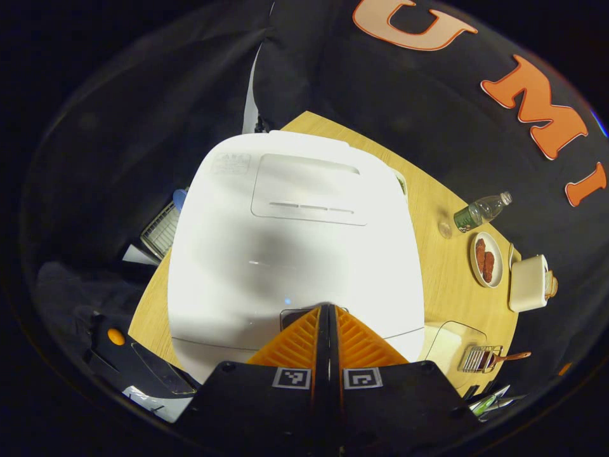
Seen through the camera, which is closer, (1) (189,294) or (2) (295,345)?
(2) (295,345)

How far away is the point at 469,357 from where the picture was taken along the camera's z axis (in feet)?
0.975

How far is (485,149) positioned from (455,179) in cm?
18.8

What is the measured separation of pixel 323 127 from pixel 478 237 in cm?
63.6

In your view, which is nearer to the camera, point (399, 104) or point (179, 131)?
point (399, 104)

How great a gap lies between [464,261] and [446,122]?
0.475m

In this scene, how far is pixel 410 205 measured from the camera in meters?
0.477

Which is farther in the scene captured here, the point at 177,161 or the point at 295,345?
the point at 177,161

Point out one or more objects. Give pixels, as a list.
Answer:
- rice cooker (293, 247)

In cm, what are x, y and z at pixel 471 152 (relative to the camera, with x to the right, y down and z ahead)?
(51.2, -28.3, 43.4)

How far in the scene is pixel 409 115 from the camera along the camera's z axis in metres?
0.481

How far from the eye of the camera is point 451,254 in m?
0.434

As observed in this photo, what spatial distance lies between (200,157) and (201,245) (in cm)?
86.3

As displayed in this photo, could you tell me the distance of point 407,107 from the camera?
46.0 centimetres

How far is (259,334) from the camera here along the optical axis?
0.126 metres

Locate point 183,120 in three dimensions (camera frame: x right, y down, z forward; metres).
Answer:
(-0.435, -0.421, 0.518)

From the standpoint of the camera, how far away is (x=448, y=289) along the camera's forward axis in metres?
0.387

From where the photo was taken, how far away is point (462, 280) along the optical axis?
40.4 centimetres
